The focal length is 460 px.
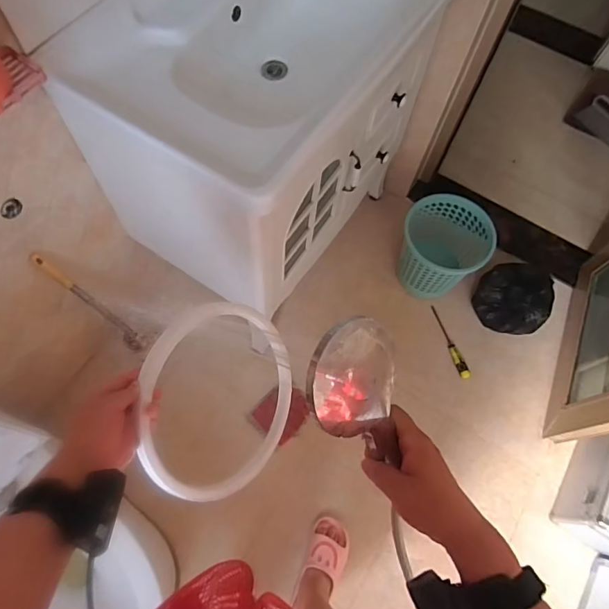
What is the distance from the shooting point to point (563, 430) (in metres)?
1.363

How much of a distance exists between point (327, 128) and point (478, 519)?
2.093 ft

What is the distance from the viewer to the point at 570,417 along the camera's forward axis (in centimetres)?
134.4

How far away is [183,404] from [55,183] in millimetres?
683

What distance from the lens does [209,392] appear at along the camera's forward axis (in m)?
1.357

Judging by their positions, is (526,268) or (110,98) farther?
(526,268)

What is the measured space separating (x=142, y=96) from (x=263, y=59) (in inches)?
11.62

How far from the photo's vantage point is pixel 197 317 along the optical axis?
1.991ft

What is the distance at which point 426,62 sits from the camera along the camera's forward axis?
3.981 ft

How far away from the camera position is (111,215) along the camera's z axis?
1120mm

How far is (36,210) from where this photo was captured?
3.047 ft

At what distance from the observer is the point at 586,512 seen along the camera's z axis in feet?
3.953

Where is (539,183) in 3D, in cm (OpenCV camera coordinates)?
(94.9, -49.0, 185.1)

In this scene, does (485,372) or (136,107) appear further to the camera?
(485,372)

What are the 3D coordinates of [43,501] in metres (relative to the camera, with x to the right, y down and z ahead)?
(-0.243, 0.183, 0.424)

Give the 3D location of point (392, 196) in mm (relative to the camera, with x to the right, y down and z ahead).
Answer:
(339, -414, 1749)

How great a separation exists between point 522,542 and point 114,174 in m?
1.484

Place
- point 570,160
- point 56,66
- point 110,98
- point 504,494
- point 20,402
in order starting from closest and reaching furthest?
1. point 56,66
2. point 110,98
3. point 20,402
4. point 504,494
5. point 570,160

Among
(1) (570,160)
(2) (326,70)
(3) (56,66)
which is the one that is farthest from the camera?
(1) (570,160)

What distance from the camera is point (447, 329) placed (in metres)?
1.538

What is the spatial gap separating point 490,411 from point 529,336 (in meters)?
0.290

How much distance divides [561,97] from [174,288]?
1909 millimetres

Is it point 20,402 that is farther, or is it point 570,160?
point 570,160
